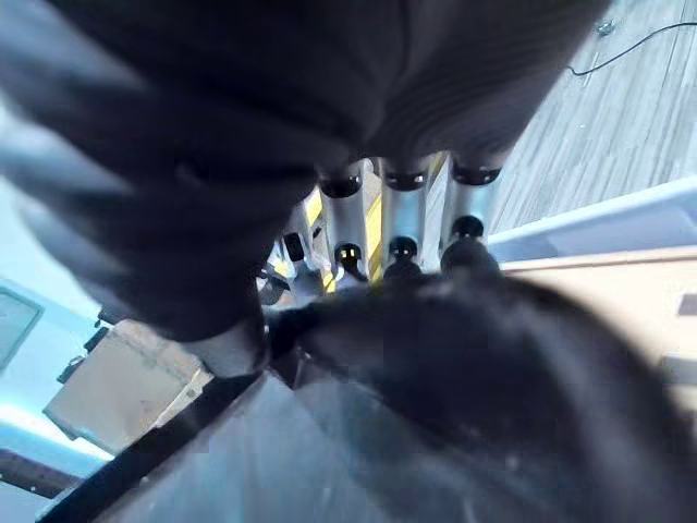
closer to camera: the spot at pixel [497, 495] or the spot at pixel [214, 403]? Use a full sentence.
Of the two, the spot at pixel [497, 495] and the spot at pixel [214, 403], the one nearest the camera is the spot at pixel [497, 495].

the depth at the spot at pixel [242, 354]? Use a full sentence.
The depth at the spot at pixel [242, 354] is 9.4 cm.

What's the camera's distance to the spot at pixel [469, 462]? Use a full sentence.
The spot at pixel [469, 462] sits 9.3 cm from the camera.

Who's closer to the camera, the spot at pixel [691, 124] or the spot at pixel [400, 307]? Use a full sentence.
Checking the spot at pixel [691, 124] against the spot at pixel [400, 307], the one with less depth is the spot at pixel [400, 307].

Report the depth value at the spot at pixel [408, 396]. Use a full sentence.
Measured from the camera, the spot at pixel [408, 396] is 10.9 cm away.

Compute the norm of the vector from the spot at pixel [691, 124] to the spot at pixel [214, 403]. Use a full sentence.
Measured point to point, the spot at pixel [691, 124] and the spot at pixel [214, 403] are 129.1 cm apart.

How far from the spot at pixel [469, 462] is the spot at pixel [400, 307]? Use a full sentence.
The 3D distance between the spot at pixel [400, 307] and the spot at pixel [469, 462] comes to 5.0 cm.

Between the spot at pixel [408, 396] and the spot at pixel [242, 354], what's the distance? Use a full sentence.
The segment joining the spot at pixel [408, 396] and the spot at pixel [242, 354] has a length of 5.4 cm.

